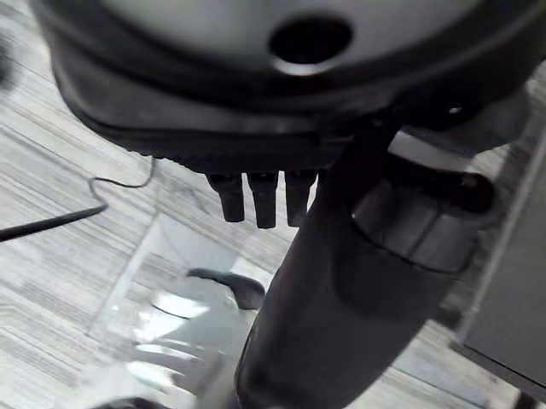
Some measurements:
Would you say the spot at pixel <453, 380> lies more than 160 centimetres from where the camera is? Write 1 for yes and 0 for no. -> 0
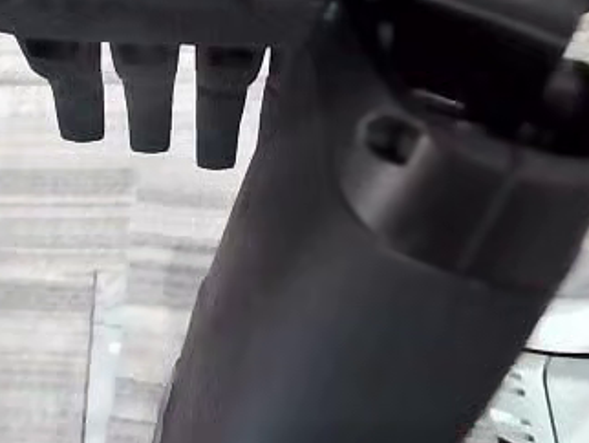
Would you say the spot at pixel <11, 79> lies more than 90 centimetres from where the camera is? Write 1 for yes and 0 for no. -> 0
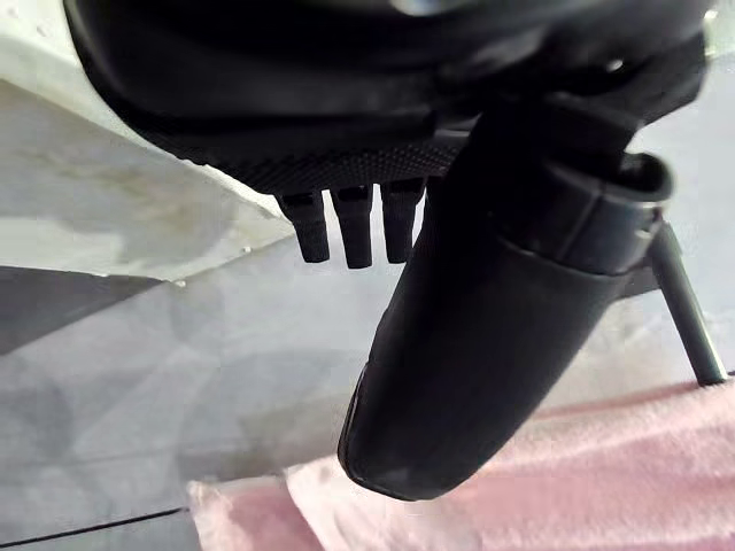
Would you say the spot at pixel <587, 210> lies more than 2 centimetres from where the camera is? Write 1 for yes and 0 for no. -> 1
